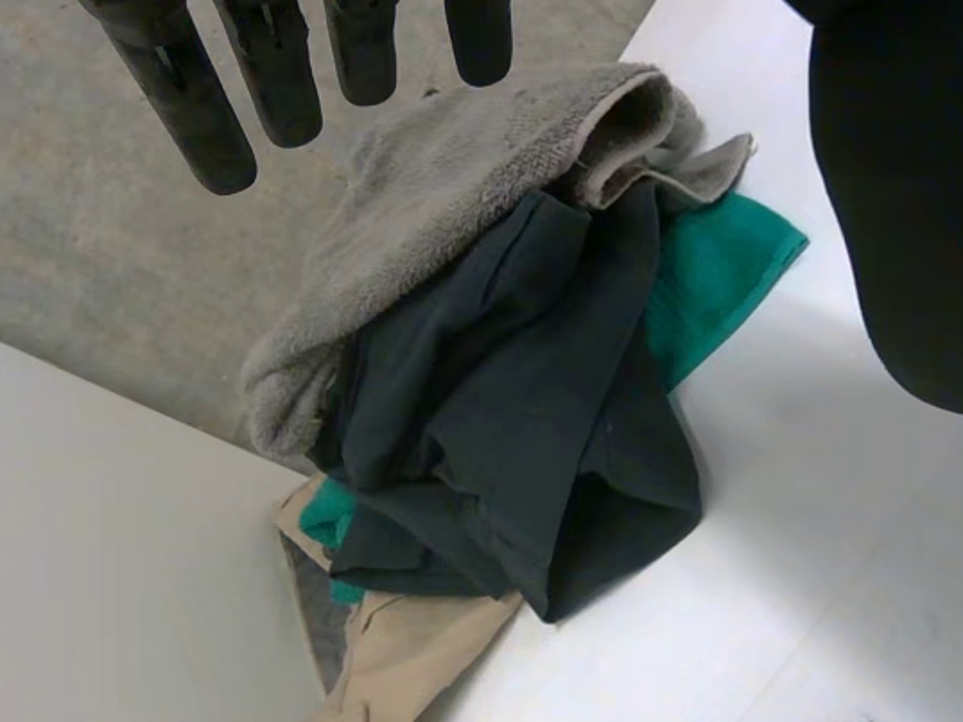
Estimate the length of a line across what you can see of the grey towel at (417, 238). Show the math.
Physical size ≈ 24.1 cm
Endpoints: (270, 330), (670, 83)
Size in the image = sqrt((670 - 270)^2 + (330 - 83)^2) = 470 px
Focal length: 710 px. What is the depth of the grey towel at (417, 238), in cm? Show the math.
Depth = focal length * physical size / size in the image = 710 * 24.1 / 470 = 36.4 cm
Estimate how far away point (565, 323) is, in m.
0.32
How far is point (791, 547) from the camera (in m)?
0.24
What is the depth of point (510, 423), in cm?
31.2
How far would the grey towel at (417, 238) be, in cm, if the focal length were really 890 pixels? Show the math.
Depth = focal length * physical size / size in the image = 890 * 24.1 / 470 = 45.6 cm
